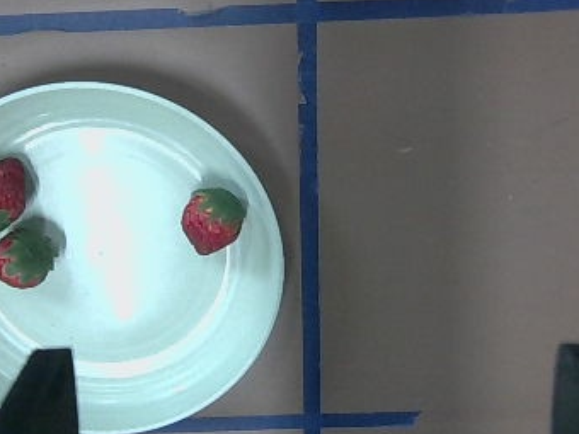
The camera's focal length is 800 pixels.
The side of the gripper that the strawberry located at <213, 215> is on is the left.
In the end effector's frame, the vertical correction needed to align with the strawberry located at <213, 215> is 0.030 m down.
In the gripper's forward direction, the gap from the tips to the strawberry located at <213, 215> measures 0.232 m.
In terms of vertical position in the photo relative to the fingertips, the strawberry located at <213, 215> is further up.
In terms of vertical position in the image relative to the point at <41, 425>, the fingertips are further up.
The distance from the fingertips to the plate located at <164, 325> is 0.290 m.
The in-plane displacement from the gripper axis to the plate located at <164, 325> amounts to 0.068 m left and 0.101 m down.
